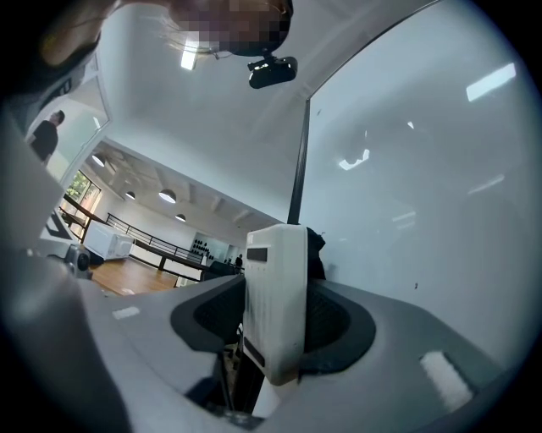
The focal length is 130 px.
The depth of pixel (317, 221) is 6.2 inches.
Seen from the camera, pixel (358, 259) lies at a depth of 3.9 inches.
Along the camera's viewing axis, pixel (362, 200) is 4.5 inches out.
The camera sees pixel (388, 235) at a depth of 3.3 inches.
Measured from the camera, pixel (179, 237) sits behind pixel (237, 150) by 123.6 inches.
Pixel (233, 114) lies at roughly 79.5 inches from the camera.
